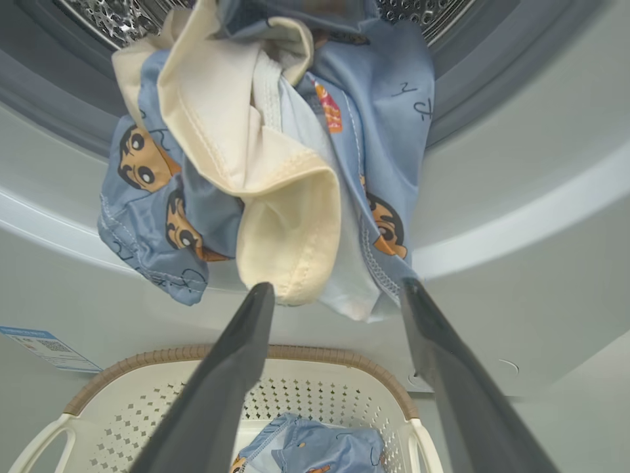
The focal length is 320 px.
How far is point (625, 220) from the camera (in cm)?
17.0
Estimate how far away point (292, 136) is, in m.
0.13
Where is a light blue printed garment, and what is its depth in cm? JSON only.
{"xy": [299, 445], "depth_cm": 32.9}
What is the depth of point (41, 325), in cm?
29.4
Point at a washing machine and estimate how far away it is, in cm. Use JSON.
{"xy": [585, 189], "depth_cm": 16.9}
